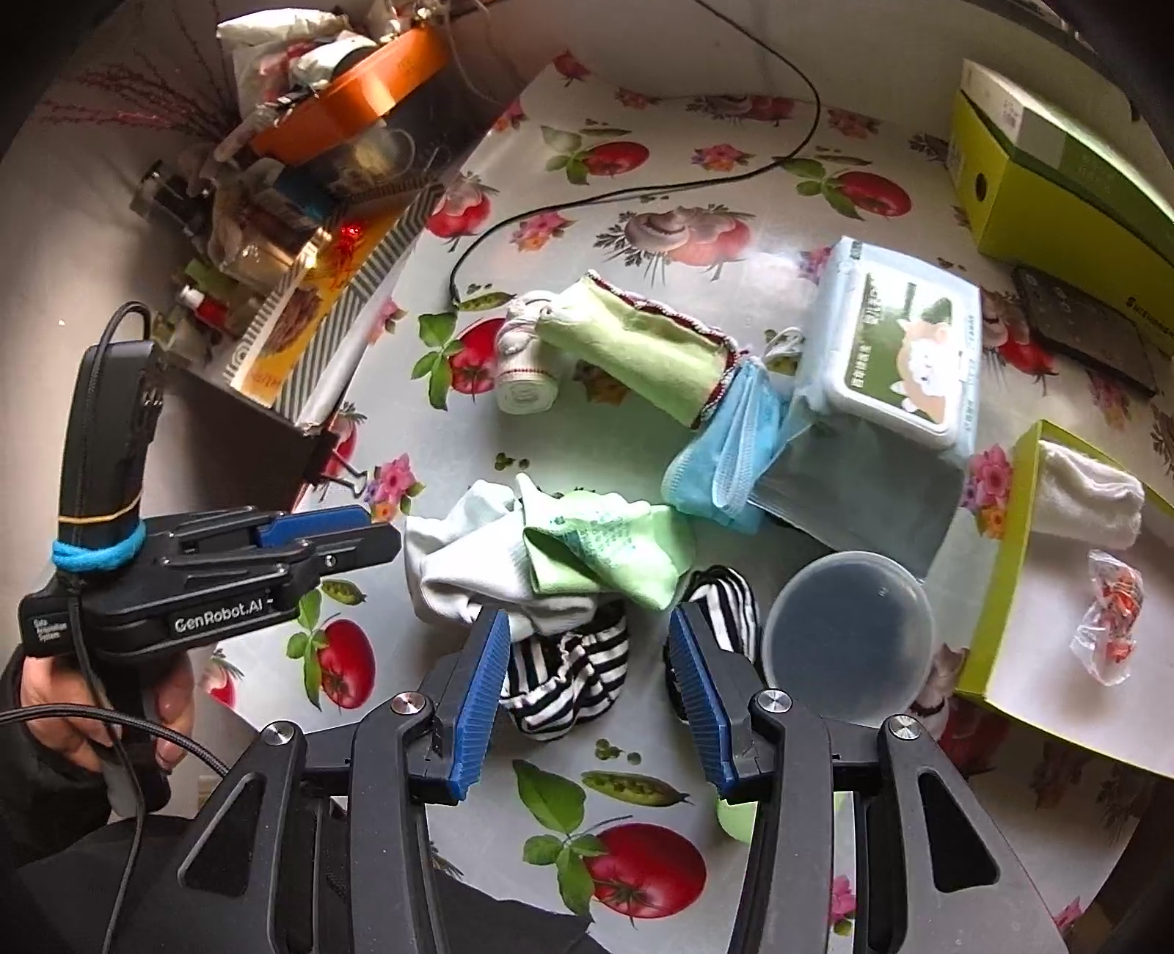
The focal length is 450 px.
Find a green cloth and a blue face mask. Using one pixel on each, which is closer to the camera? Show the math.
Green cloth: pixel (588, 541), depth ≈ 18.4 cm
Blue face mask: pixel (711, 478), depth ≈ 21.3 cm
Comparison: 18.4 < 21.3
Closer to the camera: green cloth
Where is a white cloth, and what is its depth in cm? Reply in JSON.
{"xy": [467, 561], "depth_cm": 18.6}
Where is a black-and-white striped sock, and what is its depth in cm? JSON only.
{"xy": [564, 680], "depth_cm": 19.7}
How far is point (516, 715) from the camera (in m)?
0.192
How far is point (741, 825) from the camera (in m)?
0.130
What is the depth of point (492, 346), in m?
0.320
